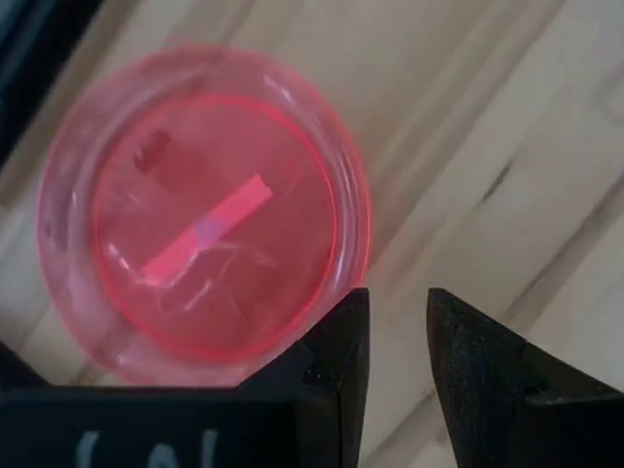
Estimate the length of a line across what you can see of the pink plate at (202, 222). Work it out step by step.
Physical span ≈ 16.4 cm
Edges: (58, 310), (335, 117)
Span in pixels = sqrt((335 - 58)^2 + (310 - 117)^2) = 338 px
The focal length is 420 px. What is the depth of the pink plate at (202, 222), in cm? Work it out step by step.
Depth = focal length * physical span / span in pixels = 420 * 16.4 / 338 = 20.4 cm
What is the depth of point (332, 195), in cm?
18.5
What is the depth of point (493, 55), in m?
0.175
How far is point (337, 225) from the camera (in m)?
0.185
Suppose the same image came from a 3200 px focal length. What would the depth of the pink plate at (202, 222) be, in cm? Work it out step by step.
Depth = focal length * physical span / span in pixels = 3200 * 16.4 / 338 = 155.3 cm
